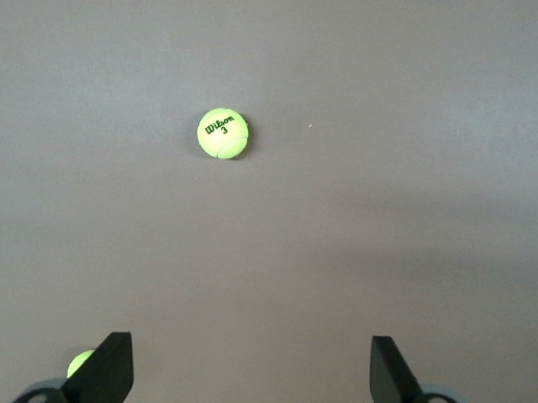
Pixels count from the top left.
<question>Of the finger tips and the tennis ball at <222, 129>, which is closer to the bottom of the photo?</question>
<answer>the finger tips</answer>
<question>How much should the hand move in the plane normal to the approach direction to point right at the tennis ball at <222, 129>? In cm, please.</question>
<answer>6.2 to the left and 13.0 up</answer>
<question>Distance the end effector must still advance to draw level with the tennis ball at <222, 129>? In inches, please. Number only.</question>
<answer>14.9</answer>
